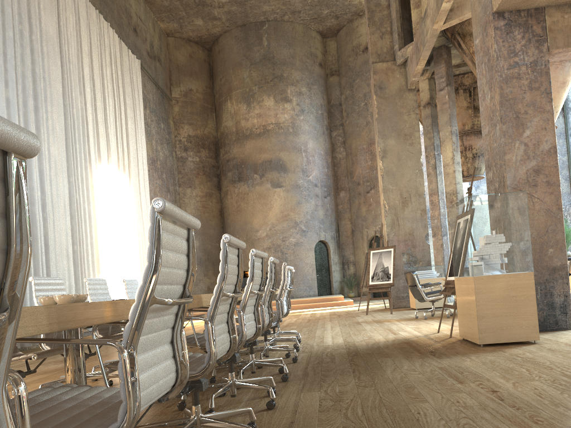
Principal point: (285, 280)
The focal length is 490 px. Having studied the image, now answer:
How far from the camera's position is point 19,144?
2.27 ft

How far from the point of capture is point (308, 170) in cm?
1993

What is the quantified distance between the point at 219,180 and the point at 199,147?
65.0 inches

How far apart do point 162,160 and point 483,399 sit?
17.3 metres

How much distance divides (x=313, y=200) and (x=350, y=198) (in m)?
2.11

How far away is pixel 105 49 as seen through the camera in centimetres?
1356

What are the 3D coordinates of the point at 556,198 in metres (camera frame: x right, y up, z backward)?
(3.21, 0.97, -5.80)

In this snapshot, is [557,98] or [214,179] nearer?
[557,98]

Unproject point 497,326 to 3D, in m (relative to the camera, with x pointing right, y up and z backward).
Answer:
(2.14, -0.47, -4.95)

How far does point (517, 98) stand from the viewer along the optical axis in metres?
5.85

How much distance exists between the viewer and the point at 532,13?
19.2 feet

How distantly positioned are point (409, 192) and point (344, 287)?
29.2 feet

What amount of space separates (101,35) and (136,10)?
4.41 meters

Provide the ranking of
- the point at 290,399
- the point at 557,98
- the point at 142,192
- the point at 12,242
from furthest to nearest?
the point at 142,192, the point at 557,98, the point at 290,399, the point at 12,242

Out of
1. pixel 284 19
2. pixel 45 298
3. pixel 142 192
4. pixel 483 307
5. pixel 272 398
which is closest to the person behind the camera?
pixel 45 298

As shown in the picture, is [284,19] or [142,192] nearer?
[142,192]

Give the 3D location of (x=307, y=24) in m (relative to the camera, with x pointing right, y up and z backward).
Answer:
(0.91, 10.57, -20.22)

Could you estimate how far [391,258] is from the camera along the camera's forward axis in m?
11.1

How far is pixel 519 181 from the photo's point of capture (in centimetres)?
583

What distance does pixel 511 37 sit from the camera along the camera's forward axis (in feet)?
19.2

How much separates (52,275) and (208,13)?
1363 centimetres

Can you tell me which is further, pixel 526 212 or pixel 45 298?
pixel 526 212

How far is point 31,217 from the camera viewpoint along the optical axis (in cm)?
952
